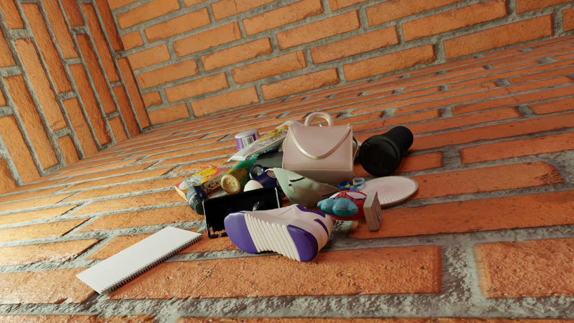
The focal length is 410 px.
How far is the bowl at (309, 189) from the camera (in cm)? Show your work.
Edges: (271, 169), (335, 192)
Physical size: about 15.9 cm
Size in the image = sqrt((335 - 271)^2 + (192 - 169)^2) = 68 px
Distance from the camera = focal length * physical size / size in the image = 410 * 15.9 / 68 = 95.9 cm
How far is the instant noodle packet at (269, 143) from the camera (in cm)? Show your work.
Edges: (227, 162), (297, 121)
Physical size: about 24.0 cm
Size in the image = sqrt((297 - 227)^2 + (162 - 121)^2) = 81 px
Distance from the camera = focal length * physical size / size in the image = 410 * 24.0 / 81 = 121.5 cm
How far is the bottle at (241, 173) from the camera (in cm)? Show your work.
Edges: (222, 188), (258, 154)
Physical size: about 15.7 cm
Size in the image = sqrt((258 - 222)^2 + (188 - 154)^2) = 50 px
Distance from the camera = focal length * physical size / size in the image = 410 * 15.7 / 50 = 128.7 cm
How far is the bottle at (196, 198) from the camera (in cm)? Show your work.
Edges: (190, 187), (203, 214)
Physical size: about 8.5 cm
Size in the image = sqrt((203 - 190)^2 + (214 - 187)^2) = 30 px
Distance from the camera = focal length * physical size / size in the image = 410 * 8.5 / 30 = 116.2 cm
